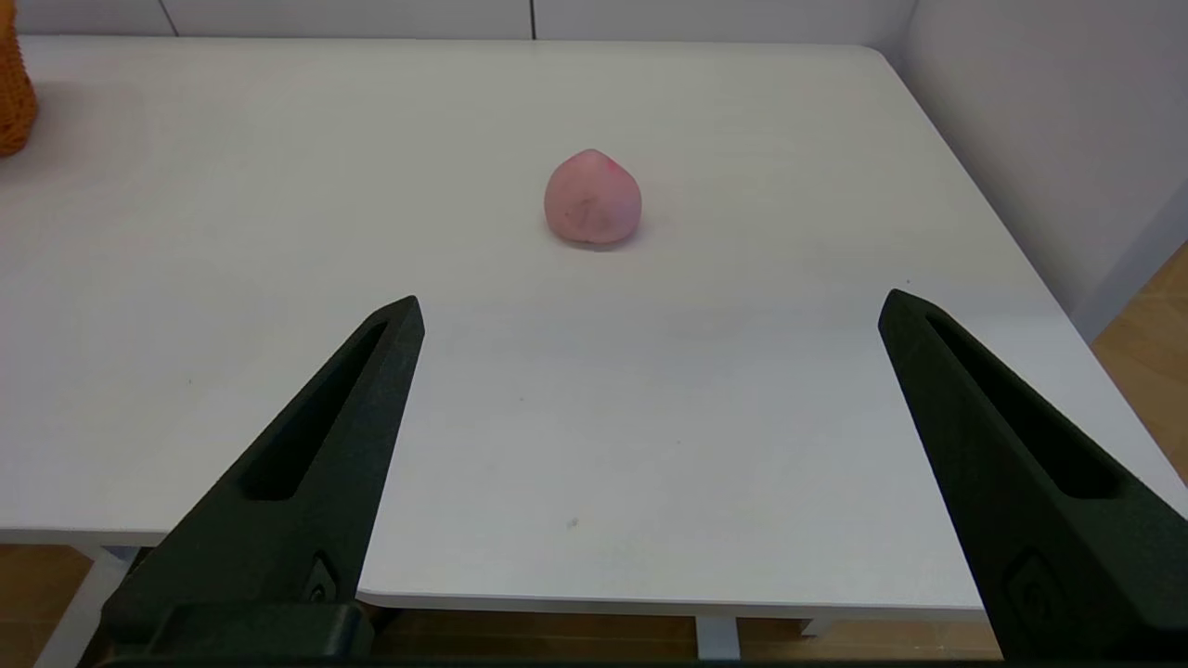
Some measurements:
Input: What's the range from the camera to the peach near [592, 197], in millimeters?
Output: 371mm
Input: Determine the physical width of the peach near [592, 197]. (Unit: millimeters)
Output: 63mm
